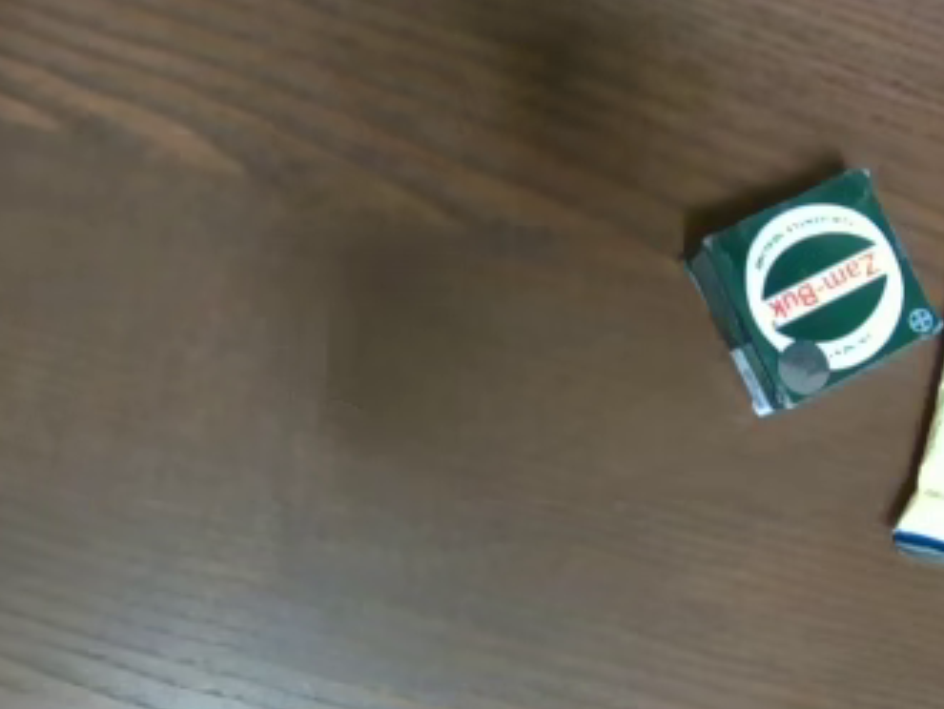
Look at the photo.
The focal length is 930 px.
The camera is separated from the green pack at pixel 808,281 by 304 mm.
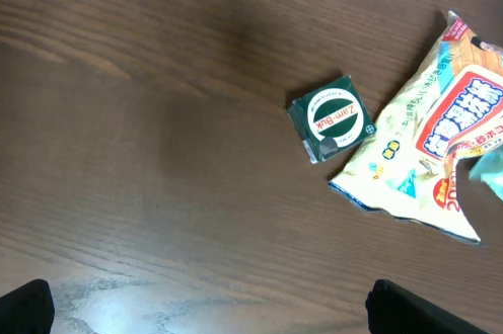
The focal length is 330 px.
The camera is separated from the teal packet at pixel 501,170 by 339 mm.
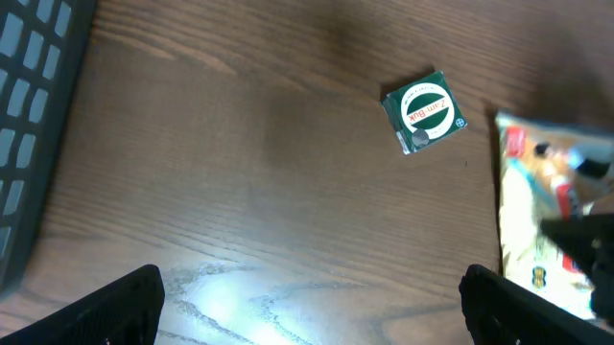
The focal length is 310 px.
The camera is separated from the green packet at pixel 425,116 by 305 mm.
